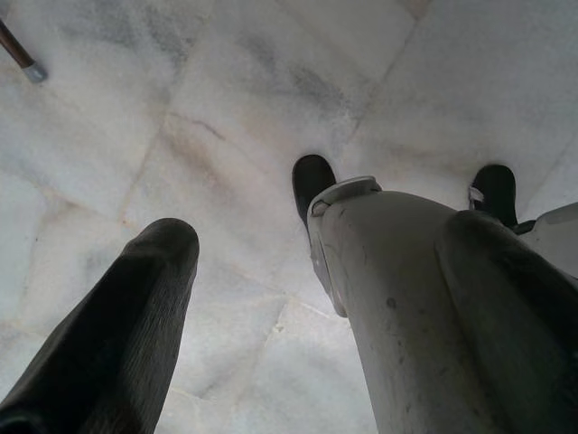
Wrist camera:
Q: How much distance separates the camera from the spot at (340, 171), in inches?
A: 21.6 inches.
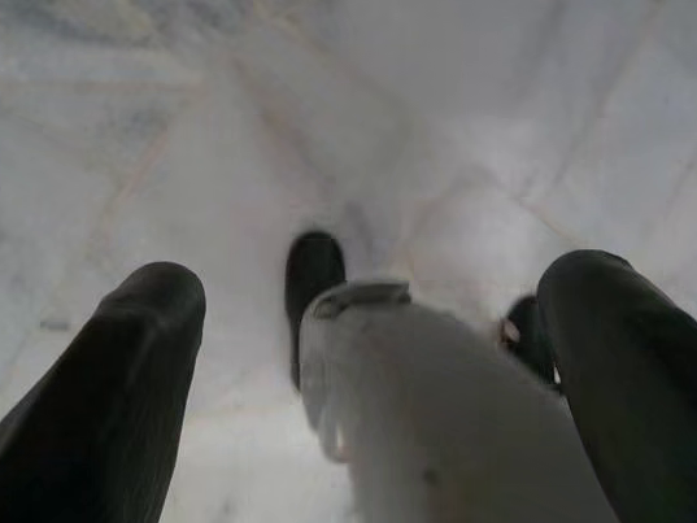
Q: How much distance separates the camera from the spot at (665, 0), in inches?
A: 22.9 inches.
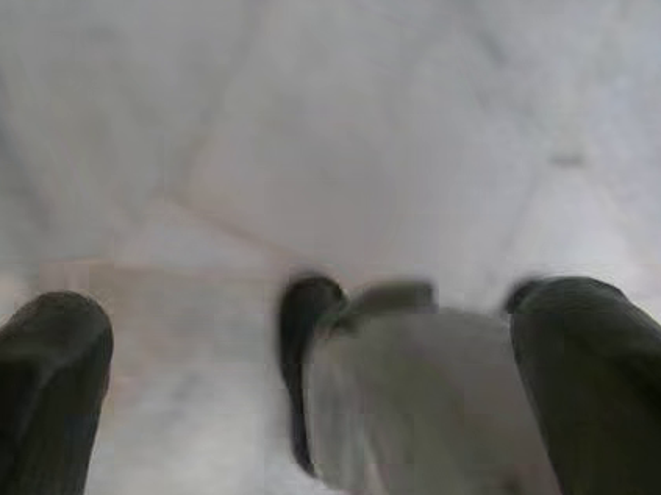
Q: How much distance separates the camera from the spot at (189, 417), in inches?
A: 22.9 inches.
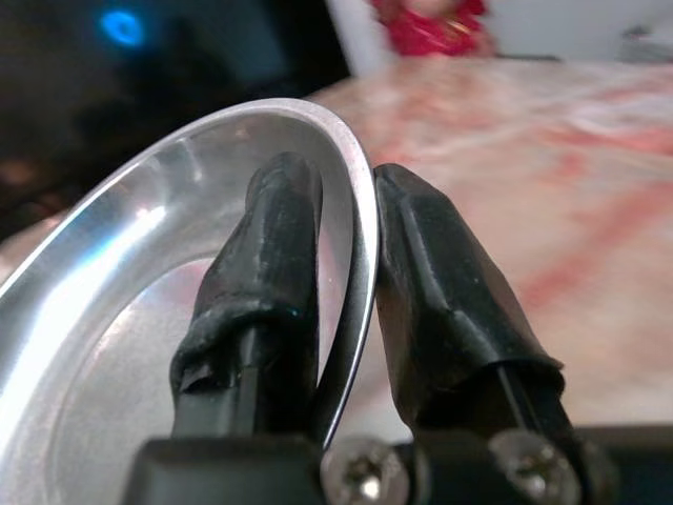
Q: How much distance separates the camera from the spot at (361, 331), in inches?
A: 2.8 inches.
